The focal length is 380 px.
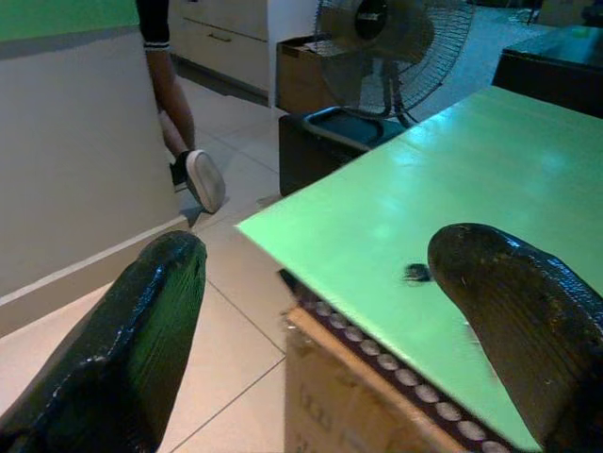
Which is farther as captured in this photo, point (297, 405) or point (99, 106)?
point (99, 106)

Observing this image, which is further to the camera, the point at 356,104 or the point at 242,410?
the point at 356,104

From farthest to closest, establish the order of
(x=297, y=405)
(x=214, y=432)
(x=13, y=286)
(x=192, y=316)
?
(x=13, y=286) → (x=214, y=432) → (x=297, y=405) → (x=192, y=316)

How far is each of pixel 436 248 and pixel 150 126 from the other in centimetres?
94.7

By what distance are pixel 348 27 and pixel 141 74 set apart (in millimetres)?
492

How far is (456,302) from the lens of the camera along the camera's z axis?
0.096m

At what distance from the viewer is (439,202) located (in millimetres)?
418

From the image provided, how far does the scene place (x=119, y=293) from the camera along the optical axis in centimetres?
6.8

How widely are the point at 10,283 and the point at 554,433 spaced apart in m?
1.082

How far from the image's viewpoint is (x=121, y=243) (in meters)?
1.007

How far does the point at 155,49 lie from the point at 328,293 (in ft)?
3.128

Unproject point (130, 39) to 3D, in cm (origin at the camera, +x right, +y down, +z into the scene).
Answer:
(-37.3, -39.7, 82.2)

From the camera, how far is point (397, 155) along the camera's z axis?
49.1 centimetres

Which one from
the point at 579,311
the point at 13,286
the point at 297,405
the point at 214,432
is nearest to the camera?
the point at 579,311

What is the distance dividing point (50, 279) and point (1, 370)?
0.683 feet

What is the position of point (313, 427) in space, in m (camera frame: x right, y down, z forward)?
(0.011, 0.231, 0.433)

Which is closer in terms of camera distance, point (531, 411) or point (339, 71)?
point (531, 411)

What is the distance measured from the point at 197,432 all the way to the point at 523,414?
811 millimetres

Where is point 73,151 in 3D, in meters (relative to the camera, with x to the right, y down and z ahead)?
(-0.505, -0.158, 0.837)

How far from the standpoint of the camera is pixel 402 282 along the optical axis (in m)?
0.331

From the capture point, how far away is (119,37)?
0.806 meters

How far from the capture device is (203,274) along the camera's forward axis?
10.0 centimetres

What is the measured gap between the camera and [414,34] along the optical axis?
85.4cm
